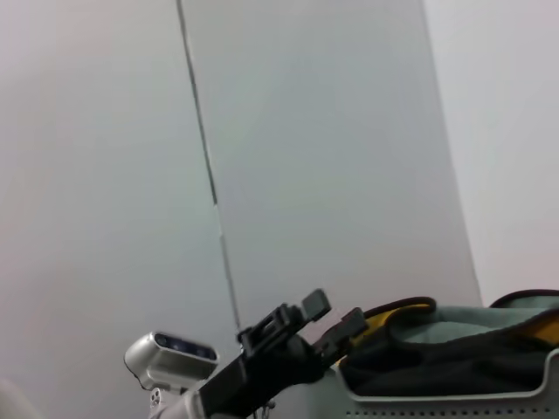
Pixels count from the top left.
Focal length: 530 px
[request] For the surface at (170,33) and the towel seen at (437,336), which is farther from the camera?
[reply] the surface at (170,33)
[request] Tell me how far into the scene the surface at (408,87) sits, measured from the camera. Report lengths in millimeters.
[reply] roughly 910 millimeters
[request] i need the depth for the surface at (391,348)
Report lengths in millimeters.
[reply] roughly 588 millimeters
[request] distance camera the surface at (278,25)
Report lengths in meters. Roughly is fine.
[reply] roughly 0.87 meters
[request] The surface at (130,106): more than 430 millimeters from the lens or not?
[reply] yes
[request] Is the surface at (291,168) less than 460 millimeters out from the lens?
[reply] no
